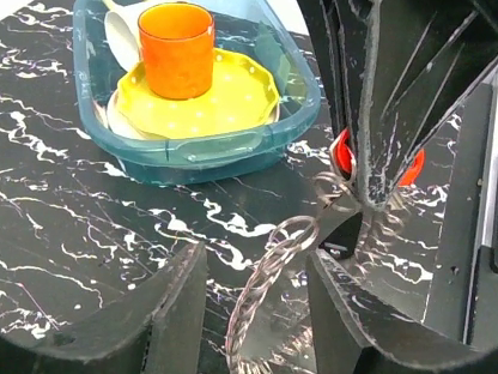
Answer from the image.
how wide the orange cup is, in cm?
My estimate is 8.1 cm.
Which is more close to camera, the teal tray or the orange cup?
The orange cup is closest.
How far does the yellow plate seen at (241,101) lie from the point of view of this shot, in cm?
Its depth is about 58.2 cm.
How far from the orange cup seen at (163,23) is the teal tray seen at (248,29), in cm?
Straight line: 17.7 cm.
